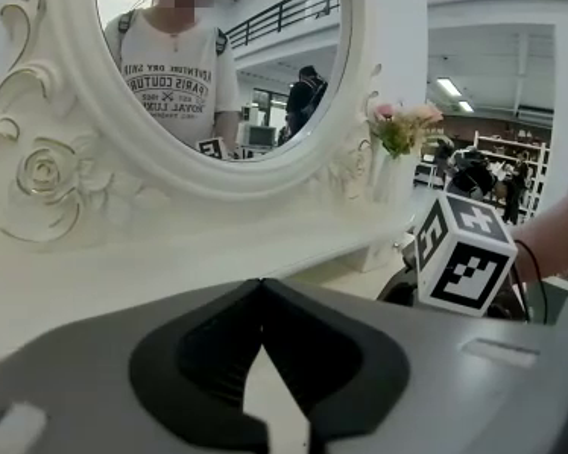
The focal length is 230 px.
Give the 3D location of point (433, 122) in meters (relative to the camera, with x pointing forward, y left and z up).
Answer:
(0.436, -0.345, 0.218)

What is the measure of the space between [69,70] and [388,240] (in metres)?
0.54

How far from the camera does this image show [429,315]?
79mm

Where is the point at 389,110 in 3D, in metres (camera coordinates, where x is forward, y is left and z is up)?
(0.478, -0.260, 0.267)

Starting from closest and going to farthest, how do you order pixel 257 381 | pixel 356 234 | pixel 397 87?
1. pixel 257 381
2. pixel 356 234
3. pixel 397 87

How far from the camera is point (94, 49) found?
0.13 meters

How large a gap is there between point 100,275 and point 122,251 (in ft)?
0.16

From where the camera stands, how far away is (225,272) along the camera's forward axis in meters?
0.25

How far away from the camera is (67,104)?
0.14 metres

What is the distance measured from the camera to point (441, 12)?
1578 mm

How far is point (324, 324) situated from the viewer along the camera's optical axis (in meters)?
0.08

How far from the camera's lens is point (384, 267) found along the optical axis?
0.46 meters

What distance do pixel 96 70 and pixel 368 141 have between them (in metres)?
0.52

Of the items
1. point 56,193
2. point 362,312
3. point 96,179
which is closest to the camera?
point 362,312

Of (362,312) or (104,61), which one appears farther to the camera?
(104,61)

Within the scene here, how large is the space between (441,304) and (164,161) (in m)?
0.30

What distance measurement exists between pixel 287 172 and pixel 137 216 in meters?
0.23

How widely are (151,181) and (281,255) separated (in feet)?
0.60

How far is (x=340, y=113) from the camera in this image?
0.39 metres

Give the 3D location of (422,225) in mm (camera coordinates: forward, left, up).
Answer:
(218, -139, -3)

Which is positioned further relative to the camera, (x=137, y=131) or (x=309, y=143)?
(x=309, y=143)

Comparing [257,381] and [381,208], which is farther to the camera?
[381,208]

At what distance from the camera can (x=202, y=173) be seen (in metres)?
0.27
